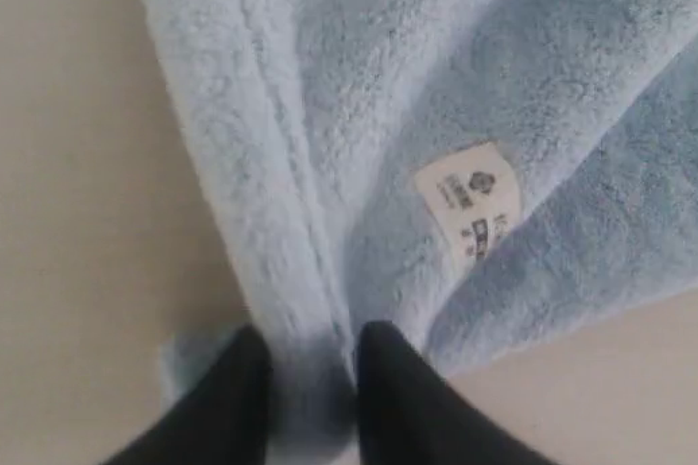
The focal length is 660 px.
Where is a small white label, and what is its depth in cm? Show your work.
Location: (470, 190)
Edges: (451, 155), (498, 240)
Size in pixels = sqrt((498 - 451)^2 + (240 - 155)^2) = 97 px
Actual size: about 2.4 cm
Depth = focal length * actual size / size in pixels = 660 * 2.4 / 97 = 16.3 cm
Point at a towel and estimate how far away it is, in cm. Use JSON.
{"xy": [468, 139], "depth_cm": 16.1}
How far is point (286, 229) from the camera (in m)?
0.125
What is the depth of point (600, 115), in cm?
16.6
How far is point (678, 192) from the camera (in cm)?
18.4
